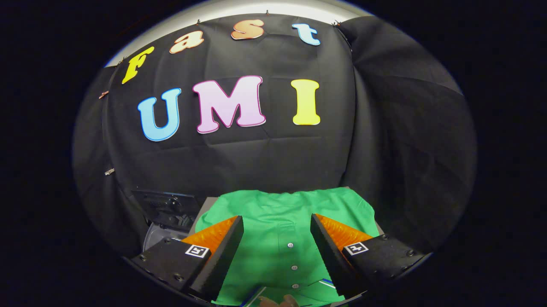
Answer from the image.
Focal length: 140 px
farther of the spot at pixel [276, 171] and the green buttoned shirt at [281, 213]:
The spot at pixel [276, 171]
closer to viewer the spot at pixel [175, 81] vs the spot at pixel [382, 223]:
The spot at pixel [175, 81]
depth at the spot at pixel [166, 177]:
27 in
